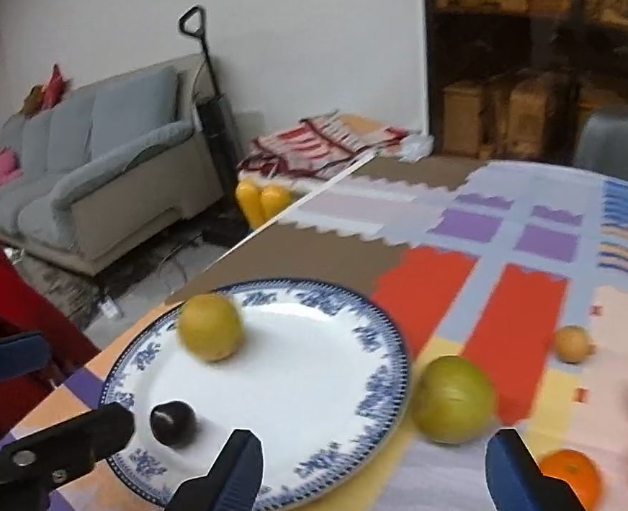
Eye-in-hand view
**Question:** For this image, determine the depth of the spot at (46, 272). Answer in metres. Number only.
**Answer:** 2.21

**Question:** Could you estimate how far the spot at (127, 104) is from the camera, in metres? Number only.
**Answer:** 2.10

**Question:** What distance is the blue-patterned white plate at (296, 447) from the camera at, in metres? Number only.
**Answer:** 0.23

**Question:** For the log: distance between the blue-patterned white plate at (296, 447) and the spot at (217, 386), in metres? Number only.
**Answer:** 0.08

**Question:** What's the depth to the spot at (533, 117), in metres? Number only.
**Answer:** 1.14

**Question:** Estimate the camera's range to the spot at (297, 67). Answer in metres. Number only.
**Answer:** 1.74

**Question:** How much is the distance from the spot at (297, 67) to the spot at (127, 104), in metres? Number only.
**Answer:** 0.98

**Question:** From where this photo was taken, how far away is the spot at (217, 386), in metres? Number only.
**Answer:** 0.29

